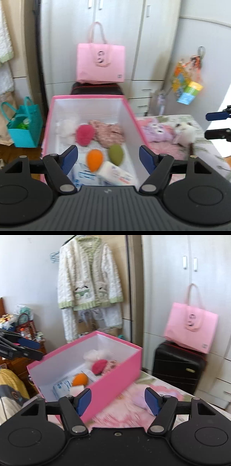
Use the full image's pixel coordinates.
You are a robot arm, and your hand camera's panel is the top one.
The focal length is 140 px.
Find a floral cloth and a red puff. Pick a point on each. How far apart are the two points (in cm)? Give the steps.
Floral cloth: pixel (109, 132), depth: about 37.7 cm
Red puff: pixel (85, 134), depth: about 36.8 cm
Gap in the image plane: about 6.4 cm
Depth gap = 37.7 - 36.8 = 0.9 cm
Distance = sqrt(gap in the image plane^2 + depth gap^2) = sqrt(6.4^2 + 0.9^2) = 6.5 cm
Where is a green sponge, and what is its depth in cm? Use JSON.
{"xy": [115, 154], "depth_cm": 34.0}
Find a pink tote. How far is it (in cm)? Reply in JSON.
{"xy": [100, 63], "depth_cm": 86.2}
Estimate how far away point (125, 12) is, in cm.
77.1
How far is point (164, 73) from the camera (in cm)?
118.5
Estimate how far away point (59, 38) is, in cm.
78.8
